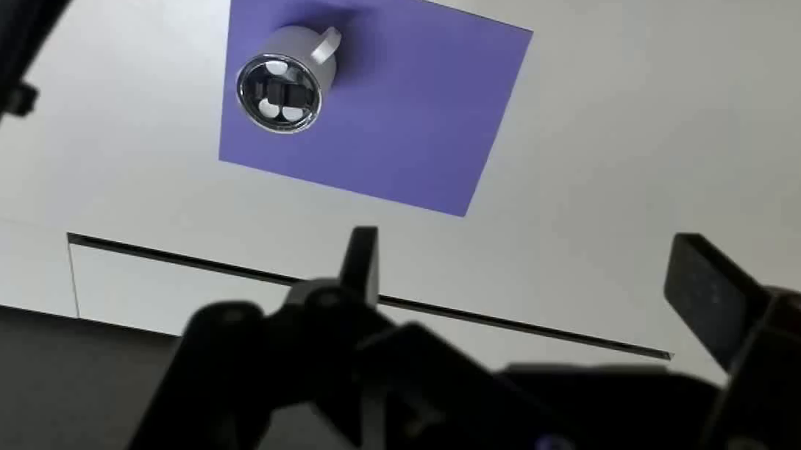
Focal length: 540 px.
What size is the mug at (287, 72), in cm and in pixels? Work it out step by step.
Actual size: about 11.8 cm
Edges: (264, 127), (307, 28)
Apparent size = sqrt((307 - 264)^2 + (127 - 28)^2) = 108 px
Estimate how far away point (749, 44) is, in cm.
60.5
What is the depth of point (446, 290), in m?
0.81
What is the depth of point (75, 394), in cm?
79.9
